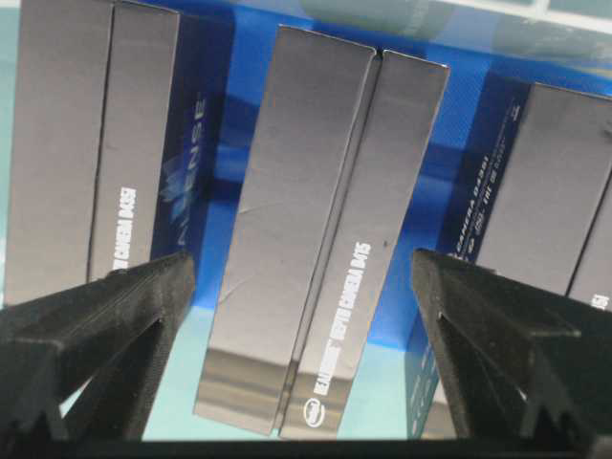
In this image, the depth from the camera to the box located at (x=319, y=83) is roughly 19.1 centimeters.
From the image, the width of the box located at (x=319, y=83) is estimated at 3.1 centimeters.
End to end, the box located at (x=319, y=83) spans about 14.0 centimeters.
